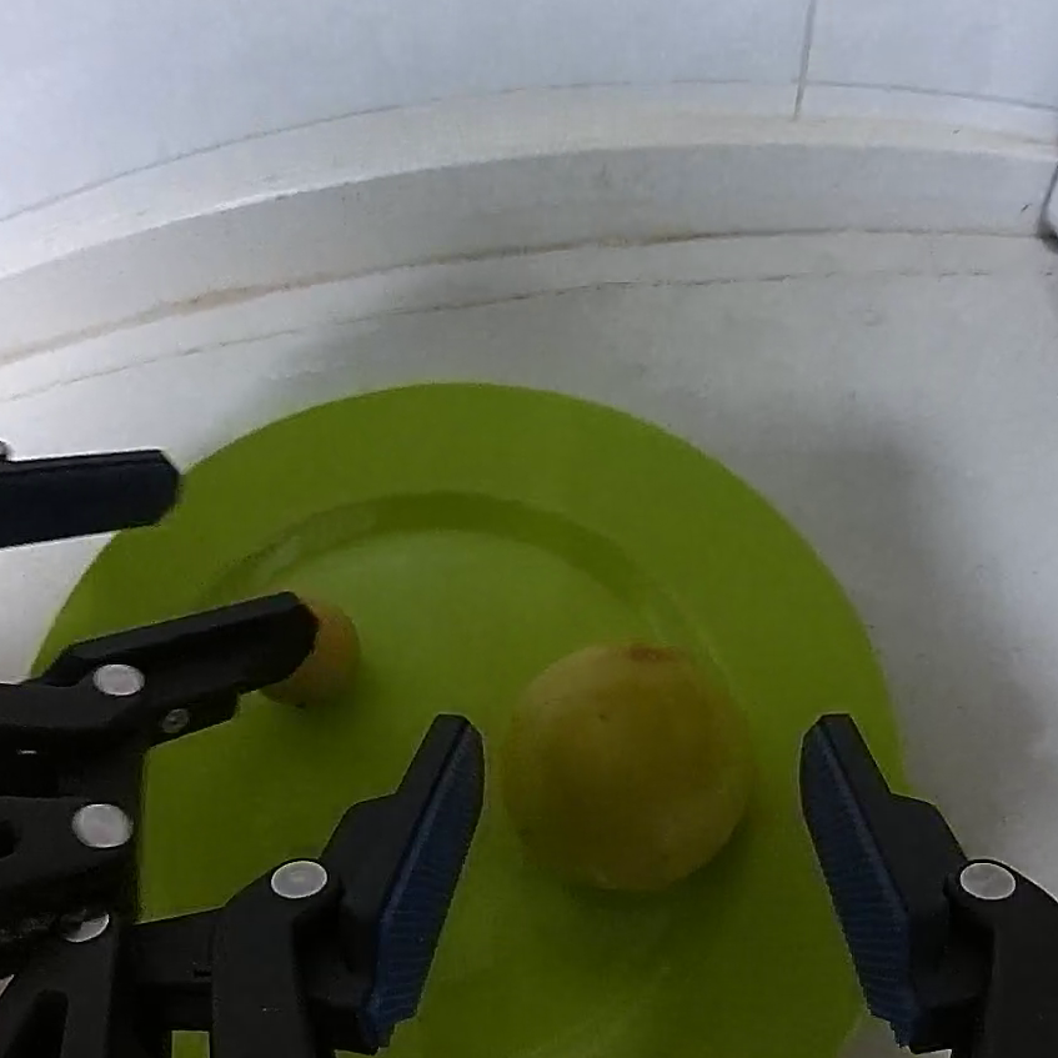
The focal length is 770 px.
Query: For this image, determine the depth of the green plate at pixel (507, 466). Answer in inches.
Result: 8.2 inches
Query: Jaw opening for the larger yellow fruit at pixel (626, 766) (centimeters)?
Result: 4.7 centimeters
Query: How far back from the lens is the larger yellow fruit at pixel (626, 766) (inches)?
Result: 5.1 inches
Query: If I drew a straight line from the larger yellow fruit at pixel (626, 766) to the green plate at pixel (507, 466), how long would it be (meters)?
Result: 0.104 meters
